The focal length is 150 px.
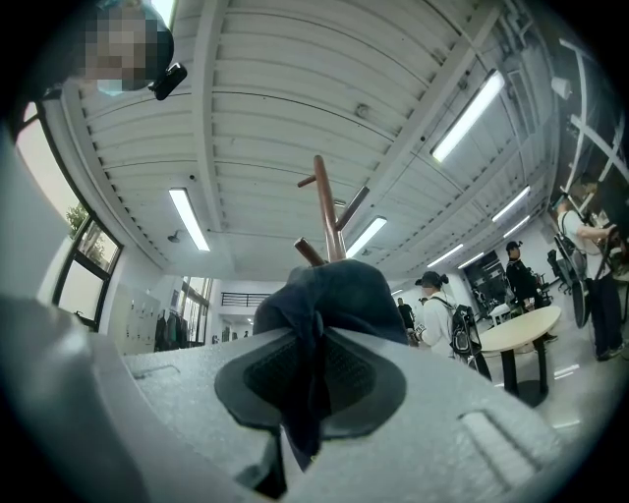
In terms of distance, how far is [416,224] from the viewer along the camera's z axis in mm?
2721

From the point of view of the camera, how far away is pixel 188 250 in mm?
2534

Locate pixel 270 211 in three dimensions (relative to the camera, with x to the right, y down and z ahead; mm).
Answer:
(-676, -603, 2081)

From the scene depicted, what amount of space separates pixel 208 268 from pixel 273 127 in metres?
3.348

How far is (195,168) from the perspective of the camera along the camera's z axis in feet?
4.222

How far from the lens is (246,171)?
149.2 cm

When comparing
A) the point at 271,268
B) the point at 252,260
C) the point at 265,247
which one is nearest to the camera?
the point at 265,247

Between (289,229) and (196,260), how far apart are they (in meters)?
2.471

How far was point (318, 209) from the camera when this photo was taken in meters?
2.180

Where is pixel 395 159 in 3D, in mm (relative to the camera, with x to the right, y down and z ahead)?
(869, -1032, 1374)

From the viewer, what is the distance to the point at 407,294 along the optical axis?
5447 millimetres

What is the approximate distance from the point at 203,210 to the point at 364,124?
2.316 meters

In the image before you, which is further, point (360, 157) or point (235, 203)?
point (235, 203)

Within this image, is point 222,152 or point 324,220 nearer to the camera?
point 324,220

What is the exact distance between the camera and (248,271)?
349.6 centimetres

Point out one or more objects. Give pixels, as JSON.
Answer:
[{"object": "cap", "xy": [334, 294]}]

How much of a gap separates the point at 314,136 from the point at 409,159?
48.00 inches

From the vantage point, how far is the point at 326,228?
10.63 inches
